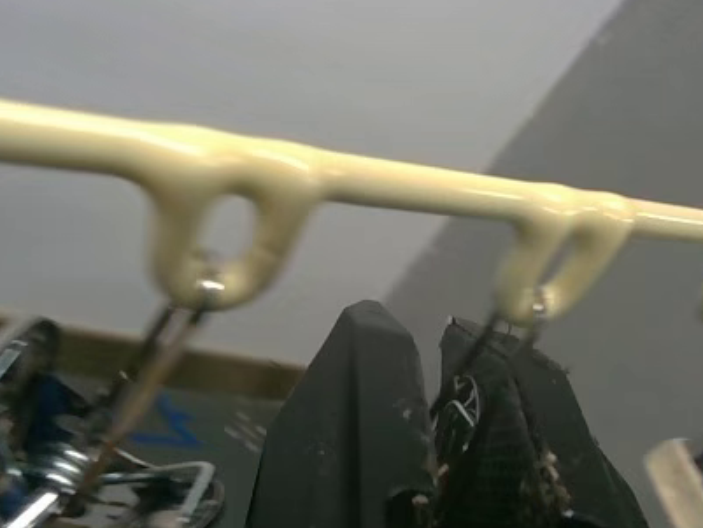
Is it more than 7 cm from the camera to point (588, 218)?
yes
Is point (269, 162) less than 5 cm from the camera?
no
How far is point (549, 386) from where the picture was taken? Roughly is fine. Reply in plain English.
8 cm, roughly.
